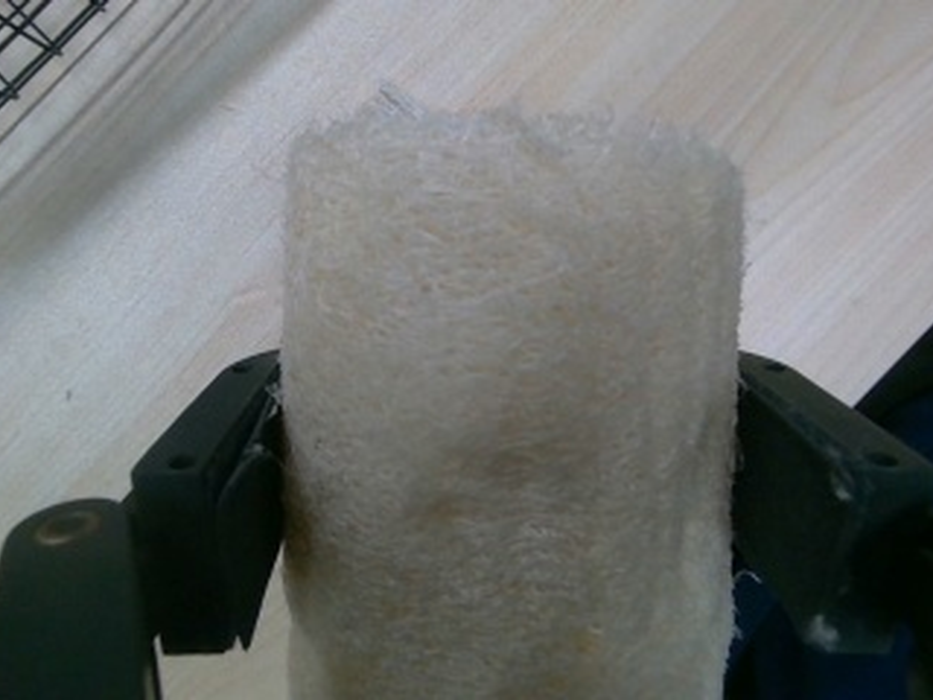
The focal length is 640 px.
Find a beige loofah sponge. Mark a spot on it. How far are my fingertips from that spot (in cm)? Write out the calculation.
Where the fingertips would meet: pixel (494, 392), depth ≈ 11.4 cm
Beige loofah sponge: pixel (514, 246), depth ≈ 6.5 cm
Forward = object depth − fingertip depth = 6.5 − 11.4 = -4.9 cm
Right of the fingertips ≈ -0.2 cm
Down from the fingertips ≈ -1.8 cm
Total distance = √(forward² + right² + down²) = √((-4.9)² + (-0.2)² + (-1.8)²) = 5.2 cm
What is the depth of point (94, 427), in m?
0.154
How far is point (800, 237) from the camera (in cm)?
17.5
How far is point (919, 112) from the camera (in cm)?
17.4
